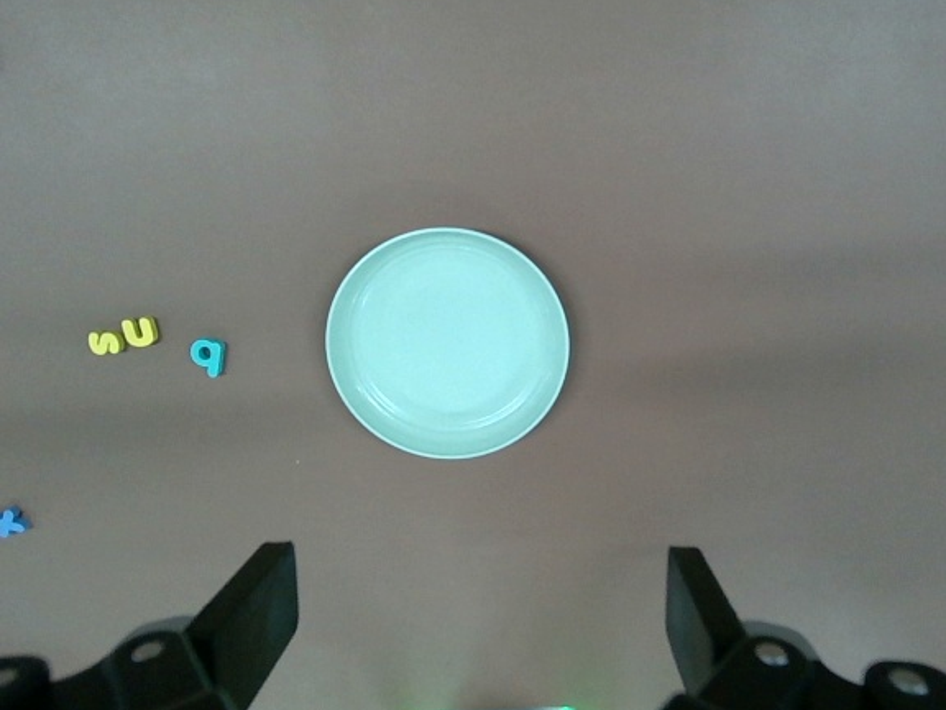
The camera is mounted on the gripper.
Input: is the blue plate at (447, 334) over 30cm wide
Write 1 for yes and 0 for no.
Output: 0
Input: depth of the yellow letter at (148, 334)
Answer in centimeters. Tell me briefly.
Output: Looks like 52.6cm.
